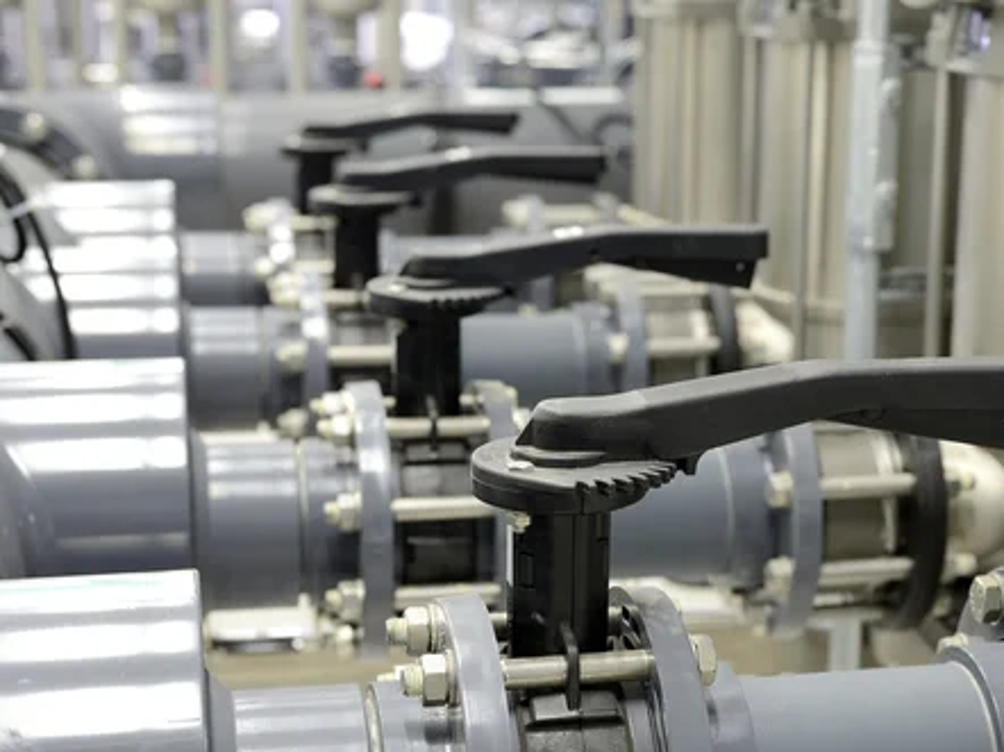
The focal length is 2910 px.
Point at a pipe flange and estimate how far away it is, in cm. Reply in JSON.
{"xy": [375, 514], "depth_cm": 189.6}
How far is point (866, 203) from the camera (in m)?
2.378
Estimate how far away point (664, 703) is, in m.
1.485
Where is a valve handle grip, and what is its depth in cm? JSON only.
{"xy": [746, 407], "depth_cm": 153.2}
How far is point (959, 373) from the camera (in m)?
1.575
